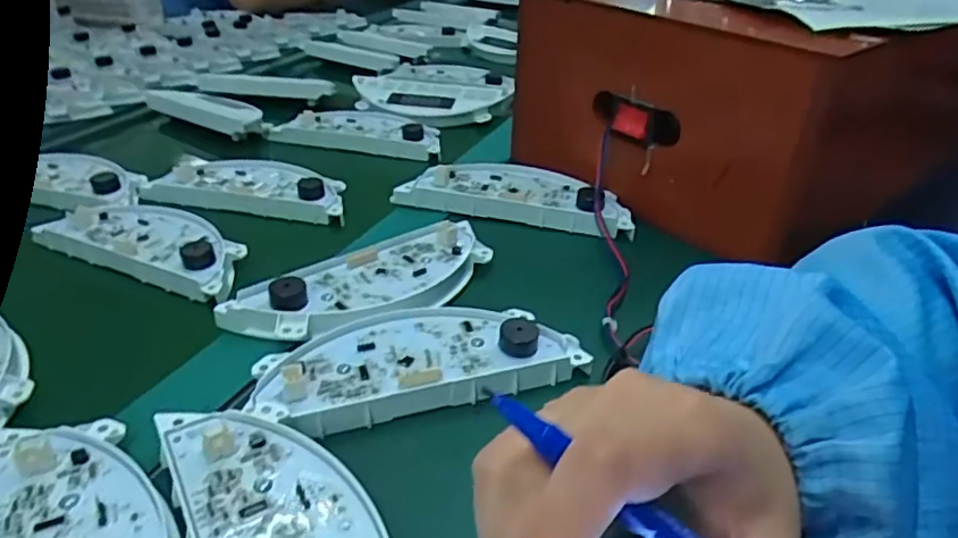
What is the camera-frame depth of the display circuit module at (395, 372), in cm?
34.8
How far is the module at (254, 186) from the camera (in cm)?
54.7
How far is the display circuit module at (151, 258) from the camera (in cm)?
46.5
